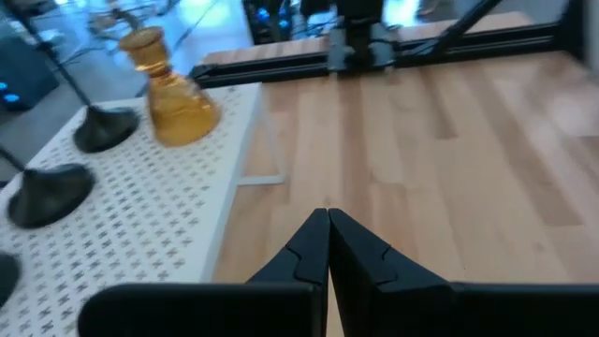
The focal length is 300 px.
Question: How far from the camera would you say the spot at x=371, y=299 is?
Answer: 60mm

Question: How far from the camera would you say the spot at x=65, y=20 is?
Answer: 3969mm

Question: How far from the camera would you say the spot at x=511, y=124 is?
Answer: 458mm

